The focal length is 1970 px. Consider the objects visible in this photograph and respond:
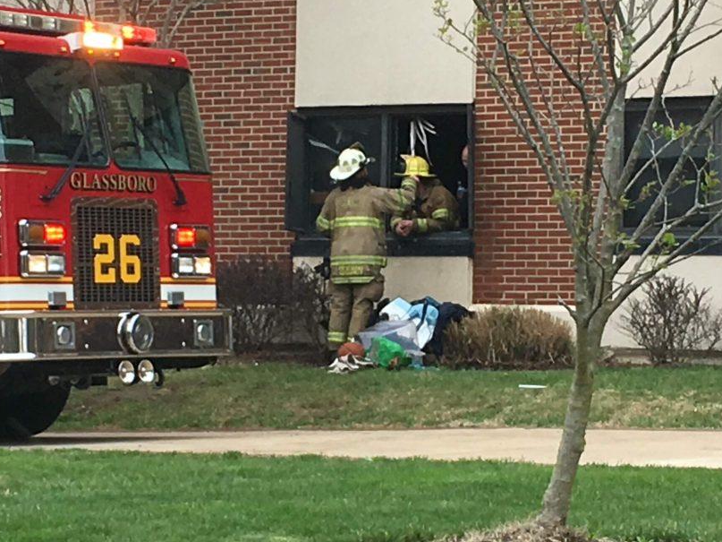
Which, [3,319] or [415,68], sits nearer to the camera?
[3,319]

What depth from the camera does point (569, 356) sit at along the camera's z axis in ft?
58.6

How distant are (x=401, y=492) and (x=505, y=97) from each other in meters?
2.49

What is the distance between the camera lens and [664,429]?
14300 millimetres

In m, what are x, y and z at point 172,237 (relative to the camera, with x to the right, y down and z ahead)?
(-1.40, -0.25, 14.65)

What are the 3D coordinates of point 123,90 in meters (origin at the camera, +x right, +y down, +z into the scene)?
(-1.76, -1.34, 14.59)

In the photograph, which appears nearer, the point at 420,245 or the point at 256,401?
the point at 256,401

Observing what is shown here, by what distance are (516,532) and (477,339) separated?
978cm

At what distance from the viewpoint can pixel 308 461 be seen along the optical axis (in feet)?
37.7

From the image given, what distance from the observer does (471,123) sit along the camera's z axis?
19337 mm

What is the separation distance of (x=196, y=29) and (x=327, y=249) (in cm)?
282

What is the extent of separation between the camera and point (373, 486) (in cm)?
1006

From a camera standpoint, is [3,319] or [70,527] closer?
[70,527]

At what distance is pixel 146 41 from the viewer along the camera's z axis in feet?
49.2

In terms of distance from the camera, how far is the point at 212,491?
9.88 metres

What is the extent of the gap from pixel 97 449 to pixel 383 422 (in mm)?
3124

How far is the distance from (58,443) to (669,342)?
617 centimetres

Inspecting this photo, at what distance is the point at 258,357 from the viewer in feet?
62.8

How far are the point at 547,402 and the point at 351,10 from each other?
6.20 m

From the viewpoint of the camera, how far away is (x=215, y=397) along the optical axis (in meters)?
16.7

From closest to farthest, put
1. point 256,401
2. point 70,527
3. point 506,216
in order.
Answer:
1. point 70,527
2. point 256,401
3. point 506,216

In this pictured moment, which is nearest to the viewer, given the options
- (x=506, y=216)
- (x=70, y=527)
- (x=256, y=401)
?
(x=70, y=527)

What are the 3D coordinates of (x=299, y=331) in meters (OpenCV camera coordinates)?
(-0.61, 0.60, 19.51)
